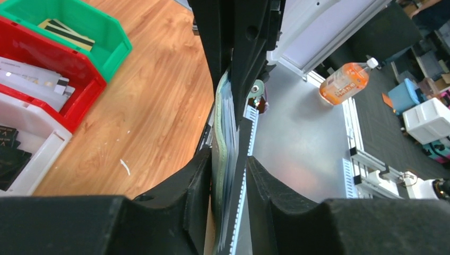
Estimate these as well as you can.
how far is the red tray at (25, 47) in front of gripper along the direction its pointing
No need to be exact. about 26 cm
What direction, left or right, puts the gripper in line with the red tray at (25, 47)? left
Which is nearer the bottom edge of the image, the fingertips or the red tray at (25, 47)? the fingertips
